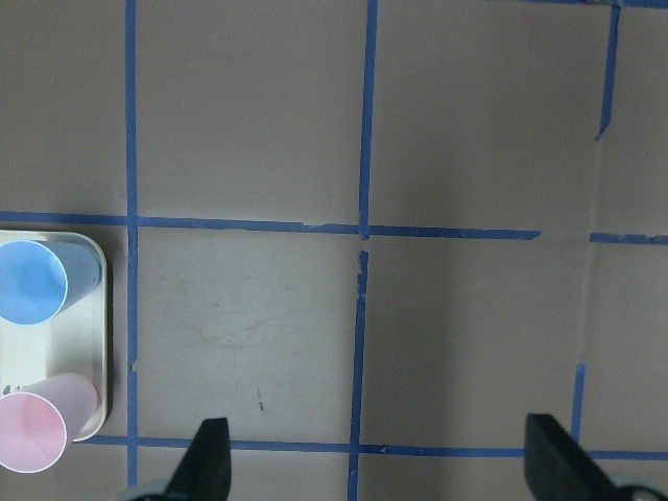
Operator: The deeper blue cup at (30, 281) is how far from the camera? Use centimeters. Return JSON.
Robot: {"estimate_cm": 47.6}
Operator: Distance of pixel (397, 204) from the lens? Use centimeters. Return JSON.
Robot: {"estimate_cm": 50.2}
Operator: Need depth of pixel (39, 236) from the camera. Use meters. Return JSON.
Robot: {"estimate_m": 0.497}
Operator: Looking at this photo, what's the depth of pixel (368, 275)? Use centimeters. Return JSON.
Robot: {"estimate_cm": 51.0}
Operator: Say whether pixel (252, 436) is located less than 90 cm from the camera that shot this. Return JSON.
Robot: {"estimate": true}
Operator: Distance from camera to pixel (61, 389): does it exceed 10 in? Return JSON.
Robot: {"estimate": true}
